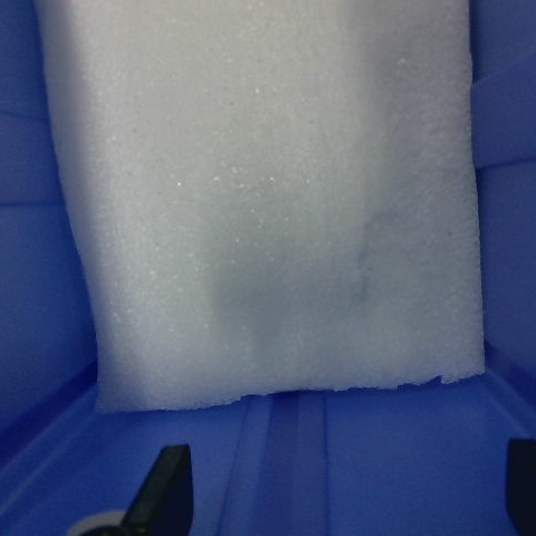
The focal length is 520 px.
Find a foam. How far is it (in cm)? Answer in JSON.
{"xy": [268, 178], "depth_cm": 20.9}
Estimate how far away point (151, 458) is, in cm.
18.7
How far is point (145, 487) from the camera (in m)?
0.122
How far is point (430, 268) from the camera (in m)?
0.213
